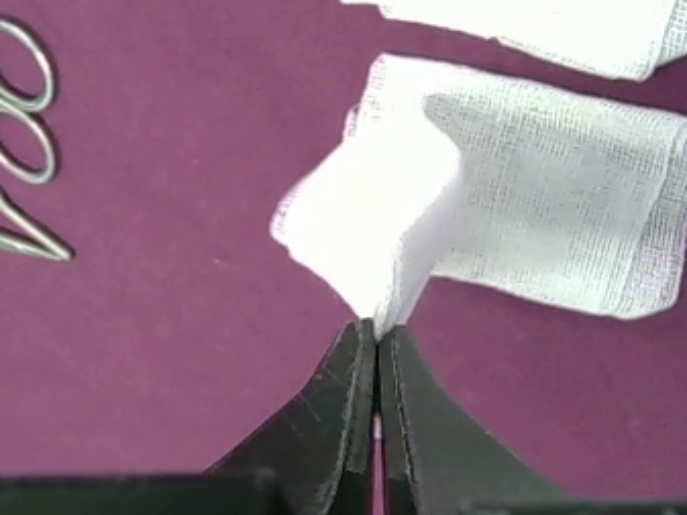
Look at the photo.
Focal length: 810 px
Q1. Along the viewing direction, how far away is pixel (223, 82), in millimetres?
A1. 192mm

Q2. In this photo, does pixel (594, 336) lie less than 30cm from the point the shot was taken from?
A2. yes

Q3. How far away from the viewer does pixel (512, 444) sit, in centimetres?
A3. 21.1cm

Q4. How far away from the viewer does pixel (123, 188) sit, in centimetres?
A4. 23.0cm

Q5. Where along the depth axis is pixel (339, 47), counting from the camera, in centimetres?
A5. 17.2cm

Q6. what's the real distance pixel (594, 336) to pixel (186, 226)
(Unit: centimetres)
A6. 11.4cm

